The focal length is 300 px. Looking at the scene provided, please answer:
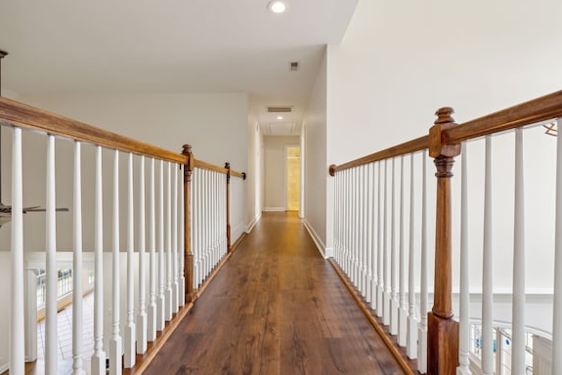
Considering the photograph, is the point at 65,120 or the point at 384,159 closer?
the point at 65,120

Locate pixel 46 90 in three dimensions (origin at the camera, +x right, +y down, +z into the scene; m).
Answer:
(-3.74, -1.55, 4.79)

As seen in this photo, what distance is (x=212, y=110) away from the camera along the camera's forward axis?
495 centimetres

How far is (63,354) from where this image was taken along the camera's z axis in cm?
437

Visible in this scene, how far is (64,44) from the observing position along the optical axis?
330 centimetres

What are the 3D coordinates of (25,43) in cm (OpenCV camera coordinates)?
(-277, -156, 326)

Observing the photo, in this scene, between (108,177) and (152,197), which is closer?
(152,197)

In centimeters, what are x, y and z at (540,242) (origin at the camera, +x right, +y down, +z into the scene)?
(277, 59, 328)

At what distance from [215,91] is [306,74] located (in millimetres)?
1543

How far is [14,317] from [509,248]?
154 inches

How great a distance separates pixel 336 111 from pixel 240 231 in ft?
7.35

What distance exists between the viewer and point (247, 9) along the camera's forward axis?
2.67m

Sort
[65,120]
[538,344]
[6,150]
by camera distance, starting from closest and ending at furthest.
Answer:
[65,120], [538,344], [6,150]

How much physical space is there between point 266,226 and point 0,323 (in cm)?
454

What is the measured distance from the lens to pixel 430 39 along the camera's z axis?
10.9 ft

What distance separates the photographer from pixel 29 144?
489 centimetres

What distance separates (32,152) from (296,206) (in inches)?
263

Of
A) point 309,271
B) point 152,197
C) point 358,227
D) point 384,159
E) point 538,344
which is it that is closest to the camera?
point 152,197

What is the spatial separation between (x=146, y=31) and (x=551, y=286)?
16.6ft

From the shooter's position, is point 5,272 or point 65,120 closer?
point 65,120

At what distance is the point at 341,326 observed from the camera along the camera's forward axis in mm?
1501

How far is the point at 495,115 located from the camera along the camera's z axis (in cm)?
76

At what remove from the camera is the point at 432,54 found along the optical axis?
131 inches
